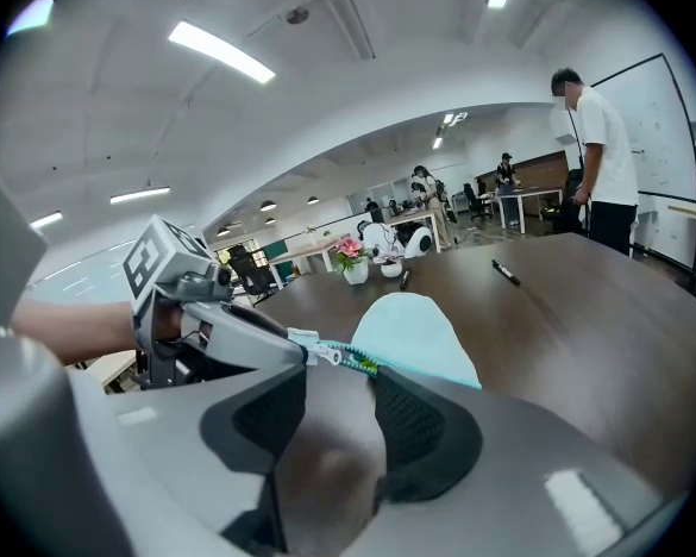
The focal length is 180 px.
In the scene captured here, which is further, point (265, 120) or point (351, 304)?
point (265, 120)

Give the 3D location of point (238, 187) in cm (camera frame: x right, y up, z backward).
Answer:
(-224.7, 188.2, -310.8)

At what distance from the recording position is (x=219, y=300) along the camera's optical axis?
155 millimetres

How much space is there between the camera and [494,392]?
14.2 centimetres

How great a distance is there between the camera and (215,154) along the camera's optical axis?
2780mm

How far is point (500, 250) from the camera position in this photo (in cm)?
45.5

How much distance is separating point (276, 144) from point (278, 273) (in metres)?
2.258

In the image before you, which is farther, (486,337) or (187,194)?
(187,194)

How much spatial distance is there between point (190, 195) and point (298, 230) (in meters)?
2.945

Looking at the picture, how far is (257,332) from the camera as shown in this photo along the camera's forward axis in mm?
120

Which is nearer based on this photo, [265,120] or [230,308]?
[230,308]

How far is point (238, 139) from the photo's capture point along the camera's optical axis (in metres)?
2.582

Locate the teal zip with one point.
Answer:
(350, 358)

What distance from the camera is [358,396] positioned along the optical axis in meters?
0.200

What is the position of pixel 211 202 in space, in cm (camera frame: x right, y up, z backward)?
(-323.4, 179.7, -343.2)

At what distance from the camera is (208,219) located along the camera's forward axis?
364.2cm

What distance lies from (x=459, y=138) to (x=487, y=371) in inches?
238.74

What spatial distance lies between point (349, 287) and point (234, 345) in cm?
46.2
